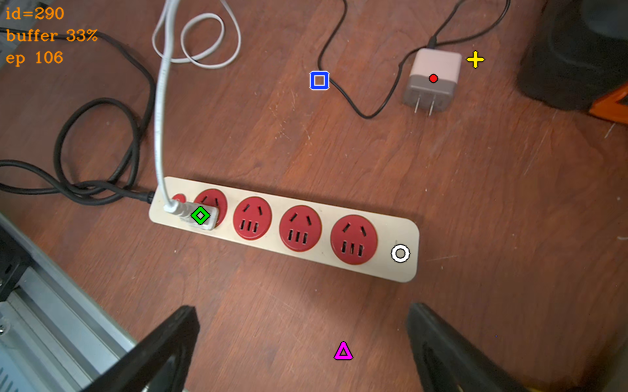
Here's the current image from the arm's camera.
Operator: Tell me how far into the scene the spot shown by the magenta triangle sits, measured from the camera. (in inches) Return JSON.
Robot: {"answer_in": 7.2}
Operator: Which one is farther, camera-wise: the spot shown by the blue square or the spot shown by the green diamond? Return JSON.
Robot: {"answer": "spot shown by the blue square"}
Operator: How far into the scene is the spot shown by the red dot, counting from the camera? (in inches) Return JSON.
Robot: {"answer_in": 7.9}
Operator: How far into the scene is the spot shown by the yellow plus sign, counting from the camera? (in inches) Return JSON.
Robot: {"answer_in": 8.9}
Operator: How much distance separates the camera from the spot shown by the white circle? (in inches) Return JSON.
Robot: {"answer_in": 6.5}
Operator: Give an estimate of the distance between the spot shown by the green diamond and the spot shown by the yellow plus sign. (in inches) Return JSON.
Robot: {"answer_in": 11.9}
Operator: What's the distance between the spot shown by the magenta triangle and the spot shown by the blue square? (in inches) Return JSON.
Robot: {"answer_in": 10.0}
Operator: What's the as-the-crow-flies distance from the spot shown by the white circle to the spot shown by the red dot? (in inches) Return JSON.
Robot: {"answer_in": 6.0}
